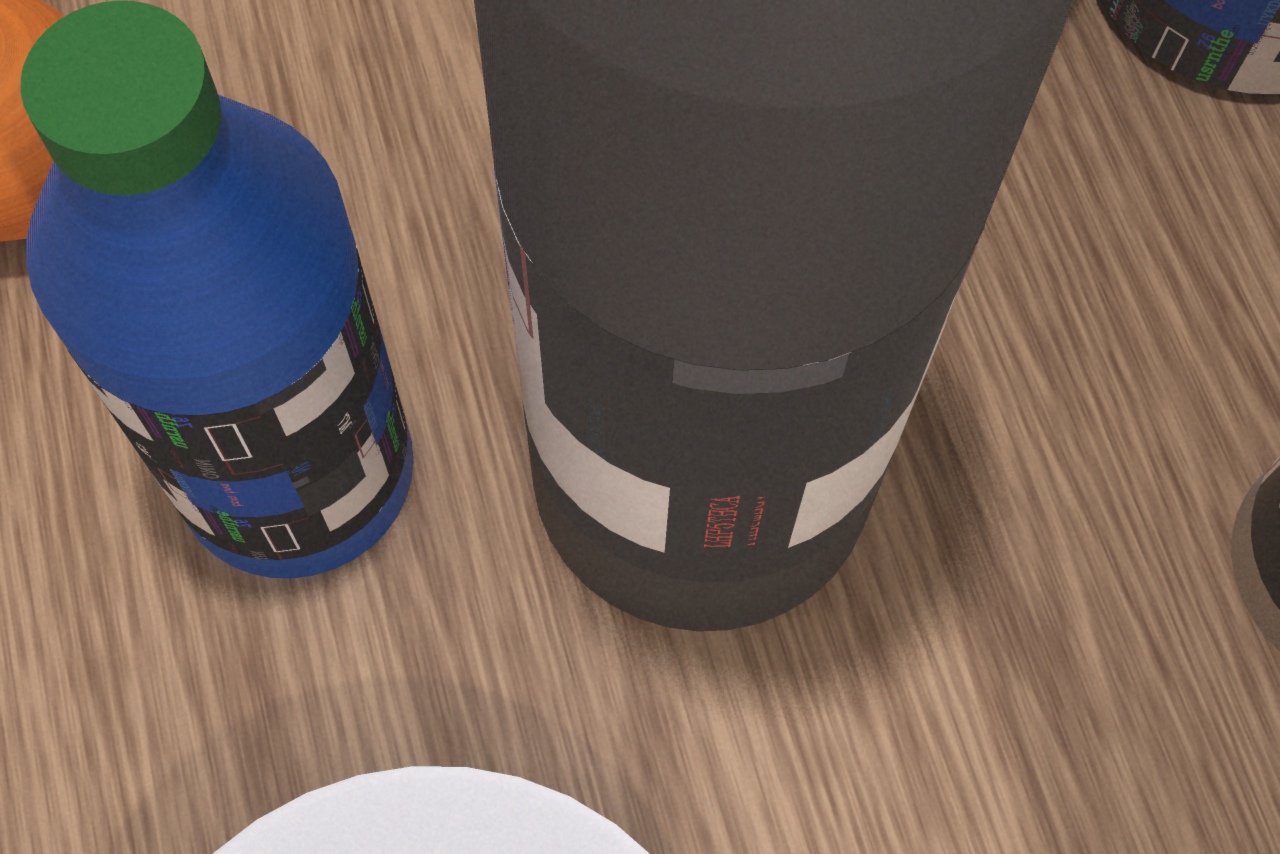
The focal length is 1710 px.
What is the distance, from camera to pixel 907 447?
0.45 meters

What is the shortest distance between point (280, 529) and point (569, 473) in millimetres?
77

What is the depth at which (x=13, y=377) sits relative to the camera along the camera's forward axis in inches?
17.73

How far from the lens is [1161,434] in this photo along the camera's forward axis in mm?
448

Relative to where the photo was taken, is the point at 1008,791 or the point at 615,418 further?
the point at 1008,791

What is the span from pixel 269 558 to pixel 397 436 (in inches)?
1.70

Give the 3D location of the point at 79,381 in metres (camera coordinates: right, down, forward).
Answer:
(-0.147, -0.012, 0.450)

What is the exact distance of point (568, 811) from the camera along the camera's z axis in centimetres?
39.2

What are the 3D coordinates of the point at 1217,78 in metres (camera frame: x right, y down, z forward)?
(0.162, -0.098, 0.480)

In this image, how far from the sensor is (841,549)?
410 millimetres

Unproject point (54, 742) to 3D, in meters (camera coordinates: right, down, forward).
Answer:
(-0.141, 0.076, 0.413)

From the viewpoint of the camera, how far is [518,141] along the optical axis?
257 millimetres

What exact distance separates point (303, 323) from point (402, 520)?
0.397 feet

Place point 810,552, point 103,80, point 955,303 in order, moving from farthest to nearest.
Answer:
1. point 955,303
2. point 810,552
3. point 103,80

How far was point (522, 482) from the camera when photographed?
0.44m

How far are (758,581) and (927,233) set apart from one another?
152 millimetres

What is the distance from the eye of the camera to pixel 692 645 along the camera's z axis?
42.5 cm

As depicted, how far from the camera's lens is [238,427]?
342 mm

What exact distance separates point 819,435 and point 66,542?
0.704 feet

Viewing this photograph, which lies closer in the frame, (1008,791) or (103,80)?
(103,80)

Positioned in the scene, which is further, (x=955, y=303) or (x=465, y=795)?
(x=955, y=303)

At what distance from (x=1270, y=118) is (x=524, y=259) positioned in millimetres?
283

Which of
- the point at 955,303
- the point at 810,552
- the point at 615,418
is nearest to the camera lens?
the point at 615,418
